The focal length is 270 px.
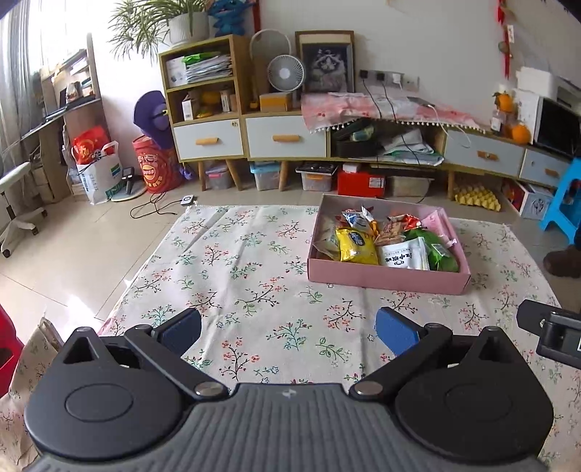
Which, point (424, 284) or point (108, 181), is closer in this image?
point (424, 284)

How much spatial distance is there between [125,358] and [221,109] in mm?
1390

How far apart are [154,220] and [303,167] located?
781 millimetres

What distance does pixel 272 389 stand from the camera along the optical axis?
0.061 metres

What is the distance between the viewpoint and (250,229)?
512 mm

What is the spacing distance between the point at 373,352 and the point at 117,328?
0.364 meters

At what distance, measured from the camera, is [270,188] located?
136.1 cm

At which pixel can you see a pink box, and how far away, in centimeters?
(385, 278), 36.4 centimeters

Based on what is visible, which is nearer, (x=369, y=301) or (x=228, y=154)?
(x=369, y=301)

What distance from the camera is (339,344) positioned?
31.3 centimetres

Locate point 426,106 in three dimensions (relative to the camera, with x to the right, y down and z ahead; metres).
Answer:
(0.613, -0.617, 0.961)

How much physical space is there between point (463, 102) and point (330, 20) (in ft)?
2.611

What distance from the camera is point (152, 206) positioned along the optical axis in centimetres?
135.2

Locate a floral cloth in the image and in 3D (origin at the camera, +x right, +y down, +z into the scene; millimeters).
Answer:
(247,276), at (-63, 46, 416)

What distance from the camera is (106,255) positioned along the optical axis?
1.060 metres

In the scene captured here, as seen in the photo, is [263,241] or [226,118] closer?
[263,241]

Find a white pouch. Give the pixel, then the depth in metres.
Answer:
(405, 256), 0.368 metres

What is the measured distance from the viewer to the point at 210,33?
1.005 metres

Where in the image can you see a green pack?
[441, 251]

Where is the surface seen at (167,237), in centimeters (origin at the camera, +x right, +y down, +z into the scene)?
(-24.6, -1.9, 51.5)

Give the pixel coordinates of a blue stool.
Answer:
(557, 202)

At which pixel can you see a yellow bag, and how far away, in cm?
(356, 247), 38.4 cm

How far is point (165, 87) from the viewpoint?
1040mm
